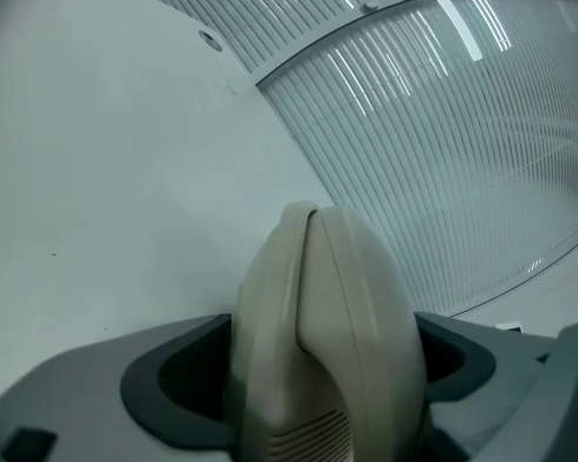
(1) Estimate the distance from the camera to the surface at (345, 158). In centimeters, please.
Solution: 41.6 cm
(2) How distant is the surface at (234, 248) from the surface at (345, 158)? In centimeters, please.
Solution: 38.3 cm
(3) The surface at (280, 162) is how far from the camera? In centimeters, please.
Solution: 29.8 cm
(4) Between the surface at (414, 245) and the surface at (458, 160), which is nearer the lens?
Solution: the surface at (458, 160)
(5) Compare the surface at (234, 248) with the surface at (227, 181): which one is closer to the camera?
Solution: the surface at (234, 248)
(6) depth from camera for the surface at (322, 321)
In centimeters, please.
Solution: 7.4 cm
